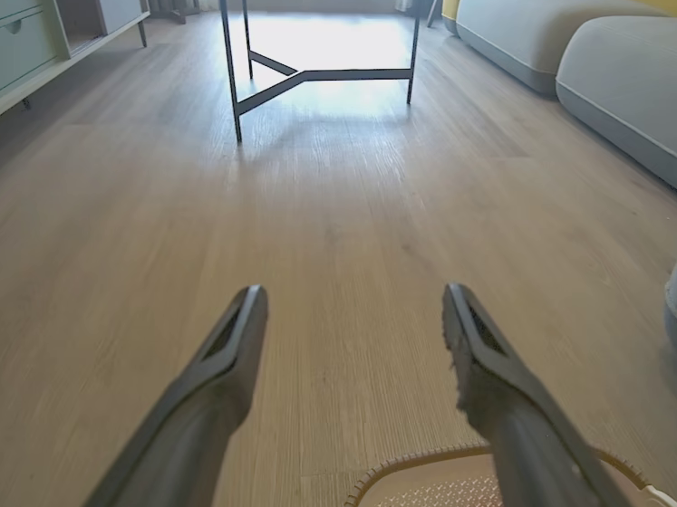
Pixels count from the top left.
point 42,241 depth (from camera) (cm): 95.9
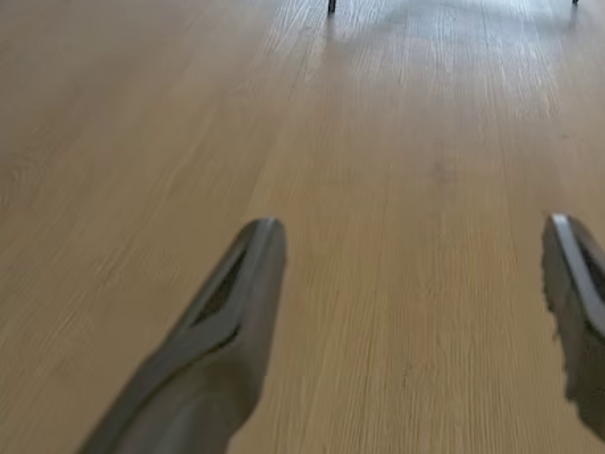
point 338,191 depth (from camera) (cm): 91.8
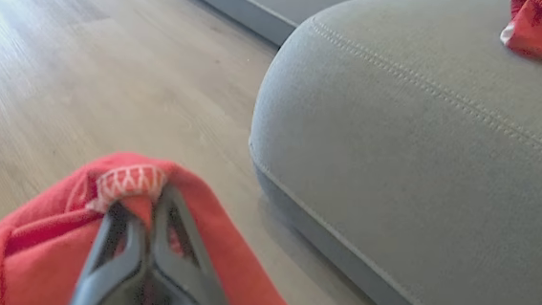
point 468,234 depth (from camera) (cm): 50.0
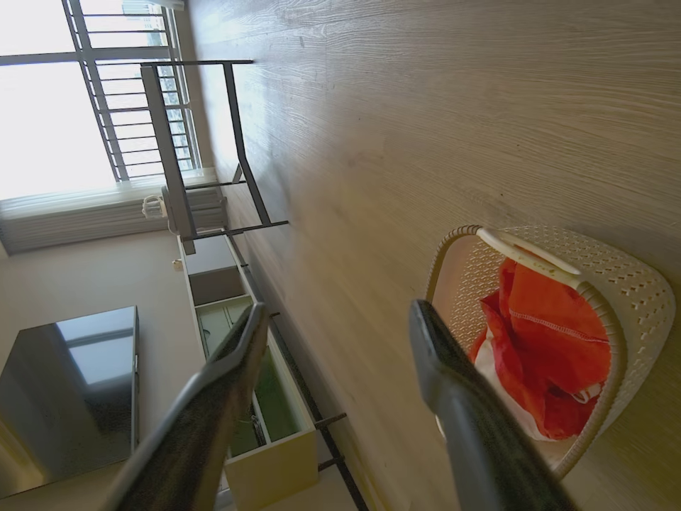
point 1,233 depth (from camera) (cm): 282.7
